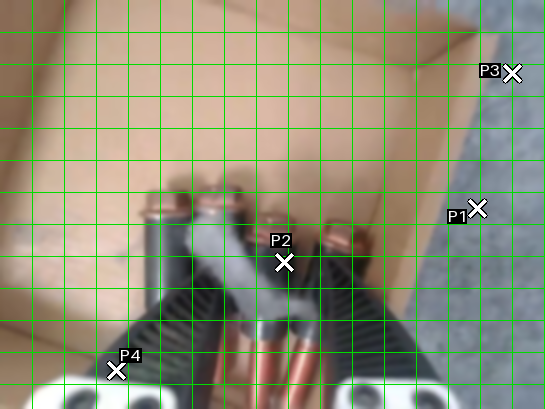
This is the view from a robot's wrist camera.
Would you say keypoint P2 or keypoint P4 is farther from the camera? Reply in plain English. Comparing keypoint P4 and keypoint P2, the more distant object is keypoint P2.
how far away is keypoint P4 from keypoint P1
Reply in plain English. From keypoint P1 to keypoint P4 it is 5.4 inches.
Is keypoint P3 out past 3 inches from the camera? yes
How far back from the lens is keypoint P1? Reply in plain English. Seen from the camera, keypoint P1 lies at a depth of 6.0 inches.
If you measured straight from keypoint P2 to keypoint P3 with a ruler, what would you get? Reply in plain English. The distance from keypoint P2 to keypoint P3 is 4.6 inches.
